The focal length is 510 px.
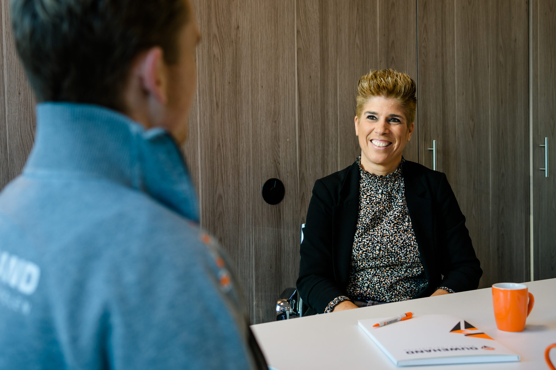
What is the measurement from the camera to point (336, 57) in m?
2.43

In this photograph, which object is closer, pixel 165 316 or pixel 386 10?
pixel 165 316

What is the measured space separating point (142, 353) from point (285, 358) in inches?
24.1

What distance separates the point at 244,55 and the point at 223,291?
6.28 ft

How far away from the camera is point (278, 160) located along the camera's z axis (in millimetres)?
2305

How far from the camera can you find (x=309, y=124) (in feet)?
7.78

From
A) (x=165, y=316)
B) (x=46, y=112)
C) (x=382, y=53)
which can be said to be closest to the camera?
(x=165, y=316)

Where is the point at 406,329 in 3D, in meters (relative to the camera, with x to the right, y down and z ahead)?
(0.27, 0.30, 1.06)

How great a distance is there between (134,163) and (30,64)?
0.15 meters

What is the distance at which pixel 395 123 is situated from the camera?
1923mm

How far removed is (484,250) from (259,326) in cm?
215

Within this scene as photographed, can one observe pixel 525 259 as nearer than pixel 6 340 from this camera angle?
No

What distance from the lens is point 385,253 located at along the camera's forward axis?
179 cm

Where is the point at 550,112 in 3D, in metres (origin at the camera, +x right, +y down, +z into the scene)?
(1.66, -0.44, 3.19)

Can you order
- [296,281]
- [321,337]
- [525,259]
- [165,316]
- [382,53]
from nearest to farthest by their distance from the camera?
[165,316] → [321,337] → [296,281] → [382,53] → [525,259]

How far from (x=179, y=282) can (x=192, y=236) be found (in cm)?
4

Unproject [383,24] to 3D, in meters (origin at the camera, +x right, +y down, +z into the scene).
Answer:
(0.52, -0.79, 2.56)

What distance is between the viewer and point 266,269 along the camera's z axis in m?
2.28

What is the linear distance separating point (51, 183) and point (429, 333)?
0.82 metres

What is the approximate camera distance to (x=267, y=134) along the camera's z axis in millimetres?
2275

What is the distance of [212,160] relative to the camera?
2.16 m

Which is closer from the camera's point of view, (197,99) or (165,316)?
(165,316)

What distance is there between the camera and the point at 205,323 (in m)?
0.39
